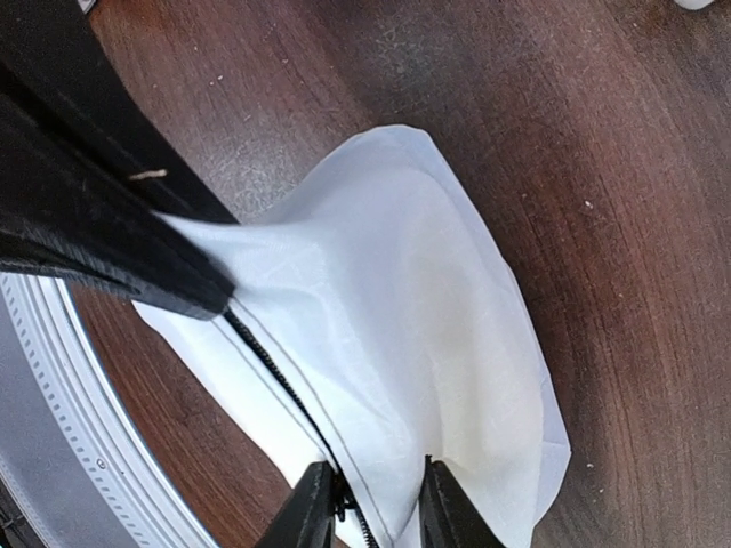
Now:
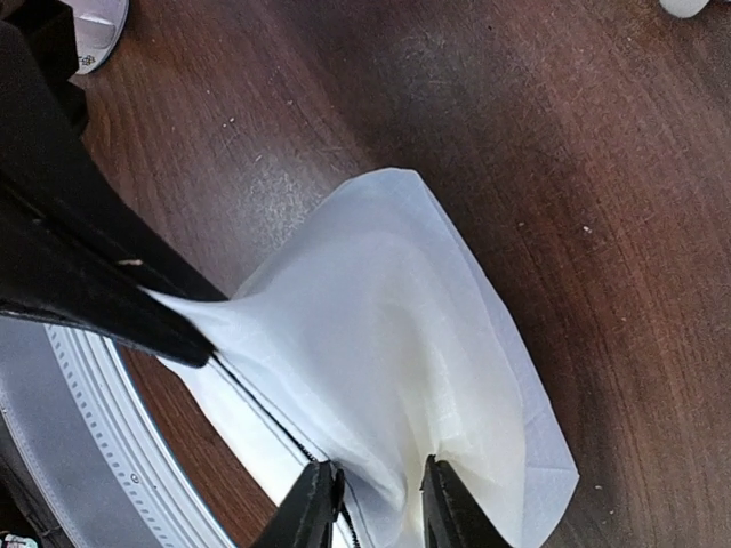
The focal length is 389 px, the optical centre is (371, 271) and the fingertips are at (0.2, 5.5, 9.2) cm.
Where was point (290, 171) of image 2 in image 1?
[282, 132]
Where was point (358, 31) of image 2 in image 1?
out of view
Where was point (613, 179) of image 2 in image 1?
[615, 157]
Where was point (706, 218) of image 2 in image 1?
[701, 201]
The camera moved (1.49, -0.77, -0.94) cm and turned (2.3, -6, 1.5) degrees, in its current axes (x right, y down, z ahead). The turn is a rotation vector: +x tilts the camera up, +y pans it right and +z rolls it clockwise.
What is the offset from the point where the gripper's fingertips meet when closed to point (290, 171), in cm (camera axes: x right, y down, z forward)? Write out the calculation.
Match in image 1: (282, 132)
Lens distortion: too large to triangulate
Depth by eye ~ 18.6 cm
Right of the camera ~ -4.0 cm
Down from the camera ~ -5.0 cm
From the fingertips = (right, down, depth) - fingertips = (-4.0, -5.0, 18.6) - (0.2, 5.5, 9.2) = (-4.2, -10.5, 9.4) cm
Is that point where the fingertips would close? no
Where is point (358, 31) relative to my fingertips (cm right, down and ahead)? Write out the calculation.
Match in image 1: out of view, so can't triangulate
Depth by eye ~ 16.4 cm
Right of the camera ~ -0.6 cm
Down from the camera ~ -11.7 cm
From the fingertips = (right, down, depth) - fingertips = (-0.6, -11.7, 16.4) - (0.2, 5.5, 9.2) = (-0.8, -17.2, 7.2) cm
Is that point where the fingertips would close? no
